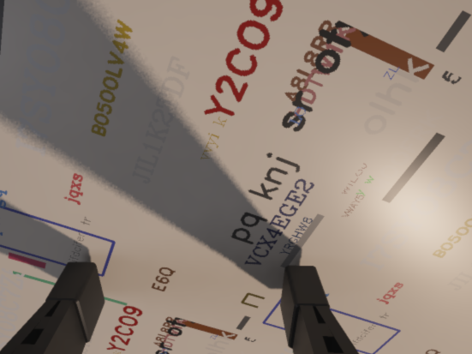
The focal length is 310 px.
[request] Approach-axis distance from fingertips to the point at <373, 339>, please.
[reply] 5 mm
[request] What planar move lines the claw up with the sheet of paper at pixel <209, 149>, no forward motion?
1. 6 mm to the right, 49 mm up 2. 6 mm to the right, 49 mm down
[reply] 1
[request] How much left-right adjustment before the fingers are lined up with the point at <373, 339>?
1. 70 mm to the left 2. 70 mm to the right
[reply] 2
[request] Left/right offset of the point at <416, 336> with respect to the end effector?
1. 86 mm to the left 2. 86 mm to the right
[reply] 2
[request] In the hand cam, gripper up or down to aim squarely at the point at <373, 339>?
1. down 2. up
[reply] 1
[request] How much higher or lower than the tool line is the point at <416, 336>, as seen by the wrist camera?
1. 30 mm up 2. 30 mm down
[reply] 2
[request] Estimate how much forward motion is left before the fingertips draw level with the point at <416, 336>.
[reply] 5 mm
